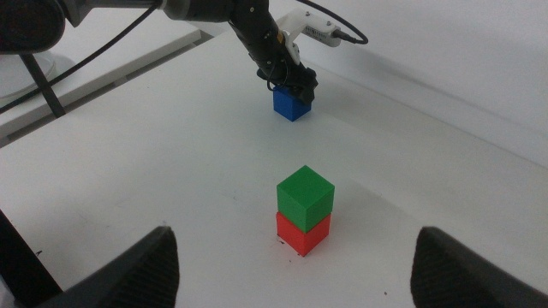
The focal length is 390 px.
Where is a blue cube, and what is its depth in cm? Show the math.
Position in the image: (289, 106)
Edge pixels: (273, 94), (302, 114)
Size in pixels = sqrt((302 - 273)**2 + (114 - 94)**2) = 35 px
Real size ~ 6.4 cm
Depth = focal length * real size / size in pixels = 390 * 6.4 / 35 = 71.3 cm
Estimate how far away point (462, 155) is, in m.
0.623
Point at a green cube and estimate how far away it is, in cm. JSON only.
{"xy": [305, 189], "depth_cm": 45.4}
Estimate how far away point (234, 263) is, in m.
0.503
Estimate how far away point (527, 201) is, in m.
0.562
